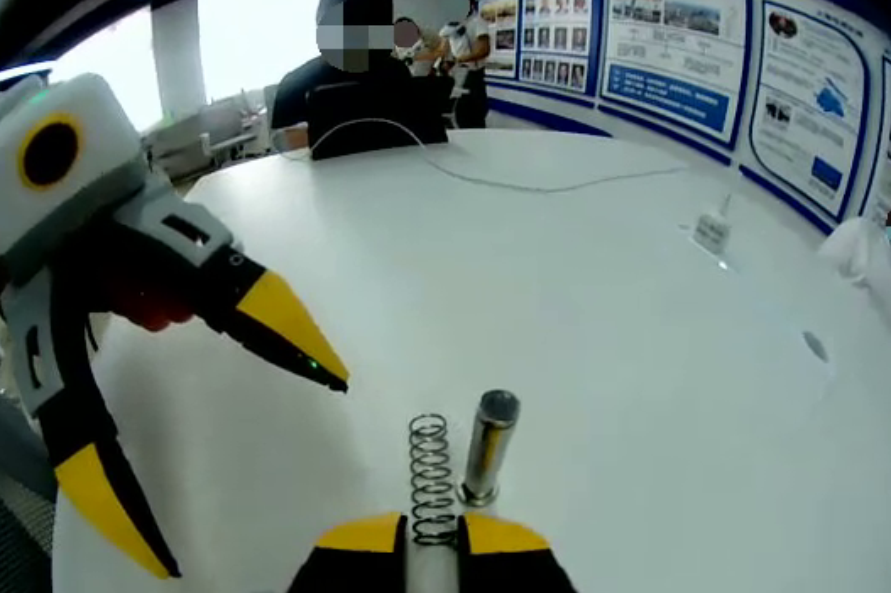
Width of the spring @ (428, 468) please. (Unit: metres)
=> 0.017
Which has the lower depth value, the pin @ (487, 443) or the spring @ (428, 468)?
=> pin
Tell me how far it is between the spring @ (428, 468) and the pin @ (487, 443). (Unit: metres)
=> 0.050
